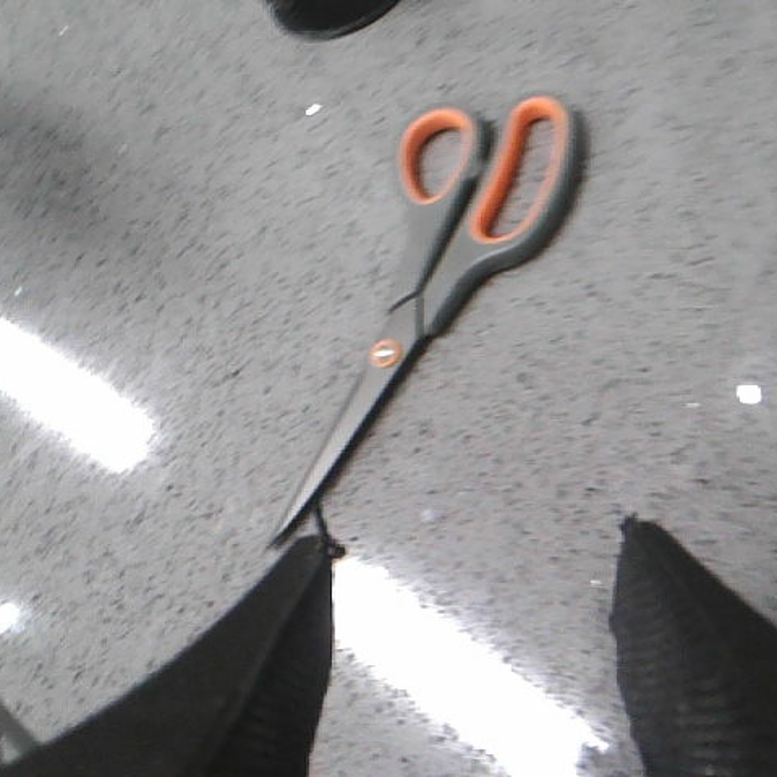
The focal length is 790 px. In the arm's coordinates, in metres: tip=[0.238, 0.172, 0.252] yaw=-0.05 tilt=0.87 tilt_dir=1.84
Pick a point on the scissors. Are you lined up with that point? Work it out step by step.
Scissors: pixel (457, 251)
Going straight down, the gripper lands at: (644, 664)
Error right in the picture ≈ -0.047 m
Error up in the picture ≈ 0.142 m
Picture right, in the arm's axes = (cos(yaw), sin(yaw)) = (cos(-0.05), sin(-0.05)) = (0.999, -0.050)
Picture up, in the arm's axes = (-sin(yaw), cos(yaw)) = (0.050, 0.999)
Move = error right × picture right + error up × picture up = -0.047 × (0.999, -0.050) + 0.142 × (0.050, 0.999) = (-0.040, 0.144) m
New position = tip + move = (0.238, 0.172) + (-0.040, 0.144) = (0.198, 0.316) m
Length of the move = √((-0.040)² + 0.144²) = 0.149 m
Lined up (within 0.02 m)? 0.149 ≥ 0.02, so no
